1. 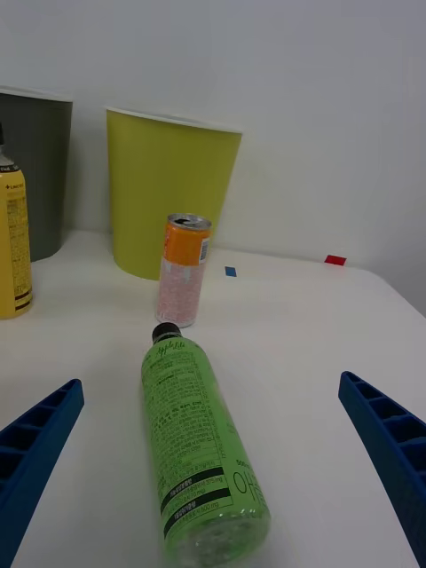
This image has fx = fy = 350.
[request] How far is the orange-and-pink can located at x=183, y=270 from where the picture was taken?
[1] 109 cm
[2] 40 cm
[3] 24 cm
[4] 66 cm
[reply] 2
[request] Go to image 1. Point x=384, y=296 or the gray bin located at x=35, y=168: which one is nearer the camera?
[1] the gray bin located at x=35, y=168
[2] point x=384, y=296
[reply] 1
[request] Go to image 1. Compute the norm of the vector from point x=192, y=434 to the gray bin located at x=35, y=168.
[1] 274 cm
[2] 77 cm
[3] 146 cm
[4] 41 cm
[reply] 4
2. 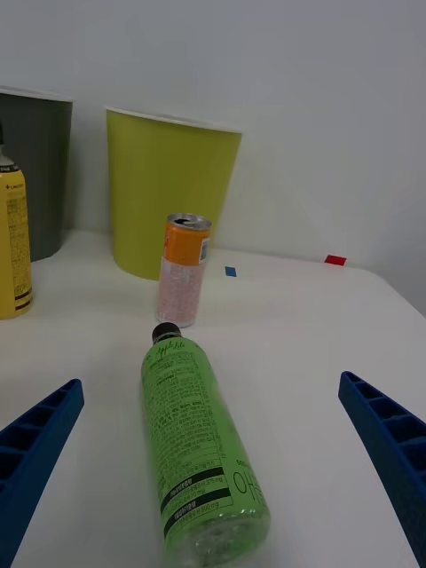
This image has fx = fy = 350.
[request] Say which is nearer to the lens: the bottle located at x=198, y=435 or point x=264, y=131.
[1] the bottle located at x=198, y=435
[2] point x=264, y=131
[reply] 1
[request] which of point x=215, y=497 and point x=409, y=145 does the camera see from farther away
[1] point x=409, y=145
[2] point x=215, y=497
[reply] 1
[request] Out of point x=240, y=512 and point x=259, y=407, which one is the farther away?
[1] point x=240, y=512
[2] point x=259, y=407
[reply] 2
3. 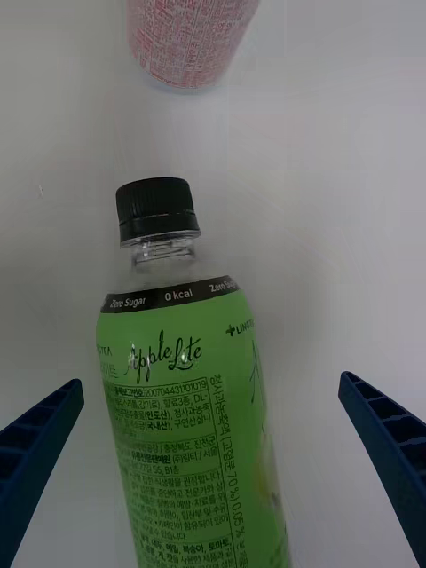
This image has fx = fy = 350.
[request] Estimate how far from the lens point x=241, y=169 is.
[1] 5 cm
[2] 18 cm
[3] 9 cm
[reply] 2
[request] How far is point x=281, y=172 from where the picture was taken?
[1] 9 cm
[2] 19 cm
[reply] 2
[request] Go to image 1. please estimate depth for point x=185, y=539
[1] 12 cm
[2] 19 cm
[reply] 2
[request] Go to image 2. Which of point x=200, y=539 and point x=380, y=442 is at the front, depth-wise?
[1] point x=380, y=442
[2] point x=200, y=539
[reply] 1
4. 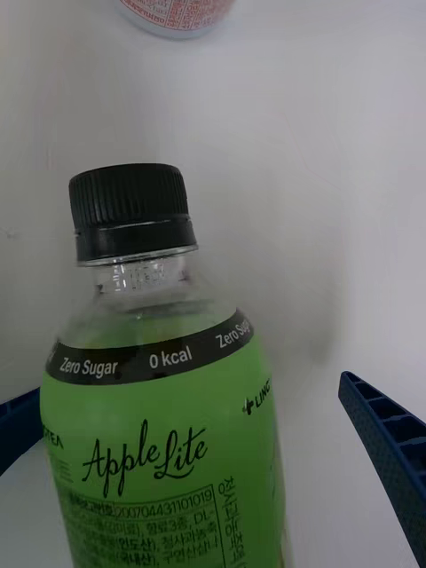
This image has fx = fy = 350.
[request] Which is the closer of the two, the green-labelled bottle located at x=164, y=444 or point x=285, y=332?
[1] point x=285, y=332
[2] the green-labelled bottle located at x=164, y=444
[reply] 2
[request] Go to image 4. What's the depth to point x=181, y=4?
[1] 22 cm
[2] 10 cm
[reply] 2
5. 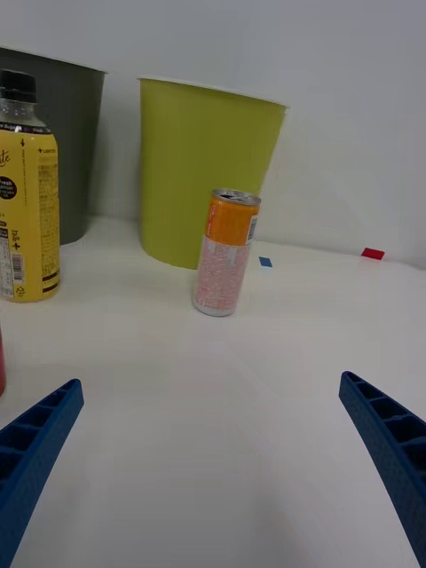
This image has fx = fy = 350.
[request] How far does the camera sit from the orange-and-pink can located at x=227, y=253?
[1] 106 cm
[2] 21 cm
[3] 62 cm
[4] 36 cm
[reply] 4
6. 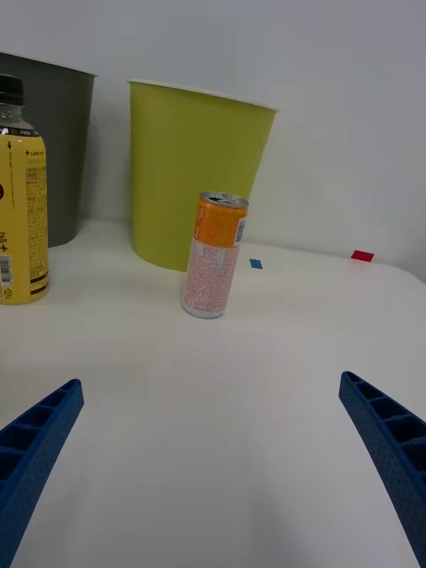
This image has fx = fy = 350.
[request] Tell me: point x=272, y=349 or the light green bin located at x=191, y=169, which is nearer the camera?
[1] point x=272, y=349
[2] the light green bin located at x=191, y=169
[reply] 1
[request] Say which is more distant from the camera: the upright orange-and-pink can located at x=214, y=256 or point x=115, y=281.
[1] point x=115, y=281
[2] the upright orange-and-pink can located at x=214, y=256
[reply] 1
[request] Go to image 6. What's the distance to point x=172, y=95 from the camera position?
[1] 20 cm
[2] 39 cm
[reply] 2
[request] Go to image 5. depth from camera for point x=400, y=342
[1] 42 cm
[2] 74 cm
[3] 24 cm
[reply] 1
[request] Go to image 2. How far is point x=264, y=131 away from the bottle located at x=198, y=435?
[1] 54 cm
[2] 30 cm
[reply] 1
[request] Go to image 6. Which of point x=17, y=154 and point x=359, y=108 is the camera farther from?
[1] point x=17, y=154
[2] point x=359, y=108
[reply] 2
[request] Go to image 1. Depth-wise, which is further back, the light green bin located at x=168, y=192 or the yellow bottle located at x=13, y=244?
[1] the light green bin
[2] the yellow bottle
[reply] 1
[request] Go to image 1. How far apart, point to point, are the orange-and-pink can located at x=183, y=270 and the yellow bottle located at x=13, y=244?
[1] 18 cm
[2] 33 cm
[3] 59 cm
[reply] 1
